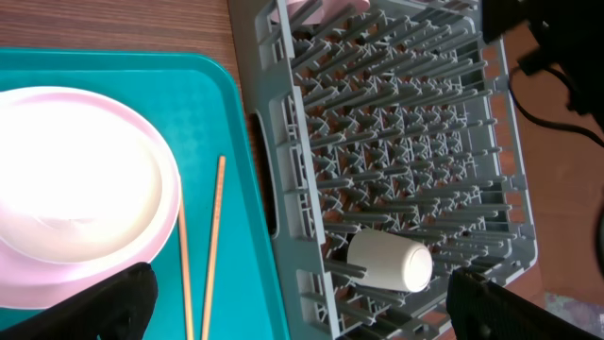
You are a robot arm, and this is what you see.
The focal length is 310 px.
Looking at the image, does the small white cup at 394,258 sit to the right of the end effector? yes
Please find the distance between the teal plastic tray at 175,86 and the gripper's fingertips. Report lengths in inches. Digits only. 12
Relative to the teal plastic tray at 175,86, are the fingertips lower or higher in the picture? lower
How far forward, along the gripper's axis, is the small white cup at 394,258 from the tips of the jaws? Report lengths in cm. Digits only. 20
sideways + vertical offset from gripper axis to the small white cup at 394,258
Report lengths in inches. right 4, down 7
